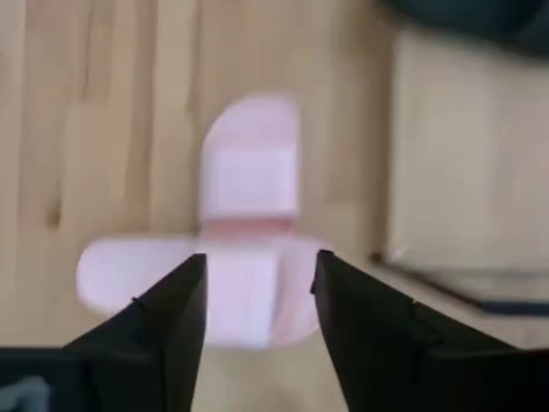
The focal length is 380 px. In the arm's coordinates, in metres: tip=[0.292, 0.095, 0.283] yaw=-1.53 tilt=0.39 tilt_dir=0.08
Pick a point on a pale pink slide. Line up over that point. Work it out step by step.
Pale pink slide: pixel (261, 256)
Where the gripper would land: (238, 231)
Error right in the image ≈ 0.019 m
Error up in the image ≈ -0.020 m
Image right, in the arm's axes = (cos(yaw), sin(yaw)) = (cos(-1.53), sin(-1.53)) = (0.041, -0.999)
Image up, in the arm's axes = (-sin(yaw), cos(yaw)) = (0.999, 0.041)
Move = error right × image right + error up × image up = 0.019 × (0.041, -0.999) + (-0.020) × (0.999, 0.041) = (-0.019, -0.020) m
Goal = tip + move = (0.292, 0.095) + (-0.019, -0.020) = (0.273, 0.075) m
Distance to move = √((-0.019)² + (-0.020)²) = 0.028 m
Lined up to begin with (within 0.02 m)? 0.028 ≥ 0.02, so no
